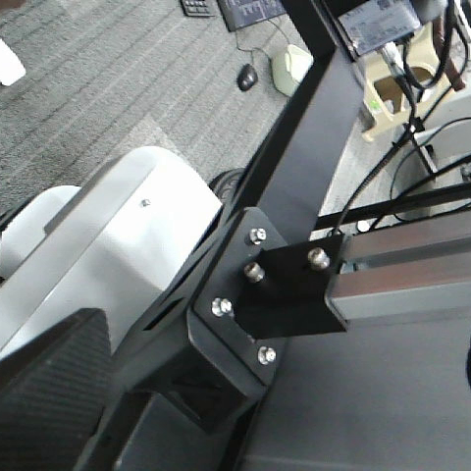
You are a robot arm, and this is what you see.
Swiping on a touchscreen showing this image from the grey metal rail at (469, 266) straight over to the black bolted bracket at (284, 285), would the swipe go left or right?
=> left
If this image were shown on a transparent display and viewed from its front, is the black bolted bracket at (284, 285) to the left or right of the grey metal rail at (469, 266)?
=> left
